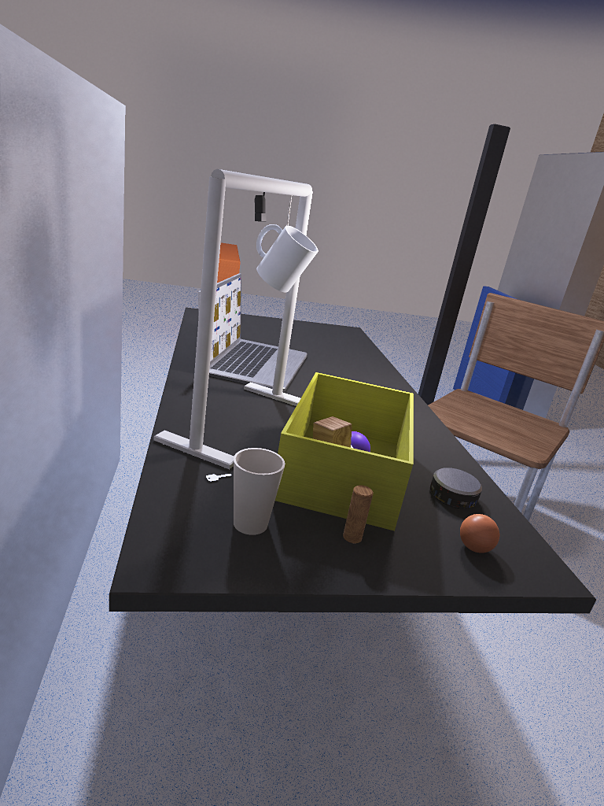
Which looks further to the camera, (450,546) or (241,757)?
(241,757)

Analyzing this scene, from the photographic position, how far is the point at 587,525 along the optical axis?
2.127 m

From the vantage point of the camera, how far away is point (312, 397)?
1025 millimetres

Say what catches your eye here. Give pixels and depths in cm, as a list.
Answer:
- cube (333, 431): 78.1 cm
- cup (255, 488): 68.5 cm

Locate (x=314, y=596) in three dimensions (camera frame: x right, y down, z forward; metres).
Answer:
(0.016, 0.243, 0.638)

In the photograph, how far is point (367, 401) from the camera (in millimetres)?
1033

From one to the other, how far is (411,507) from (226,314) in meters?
0.768

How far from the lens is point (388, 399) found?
40.23 inches

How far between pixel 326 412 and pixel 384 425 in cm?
12.3

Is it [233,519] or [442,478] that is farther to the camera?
[442,478]

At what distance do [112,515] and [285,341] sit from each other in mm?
988

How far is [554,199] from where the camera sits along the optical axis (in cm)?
279.9

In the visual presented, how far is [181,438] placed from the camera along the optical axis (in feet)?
3.035

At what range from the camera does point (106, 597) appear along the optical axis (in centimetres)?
139.7

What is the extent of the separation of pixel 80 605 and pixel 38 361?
0.752m

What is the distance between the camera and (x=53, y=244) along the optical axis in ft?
3.195

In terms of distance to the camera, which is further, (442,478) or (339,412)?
(339,412)

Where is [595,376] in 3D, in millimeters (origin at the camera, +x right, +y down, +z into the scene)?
(2509, -225, 4343)
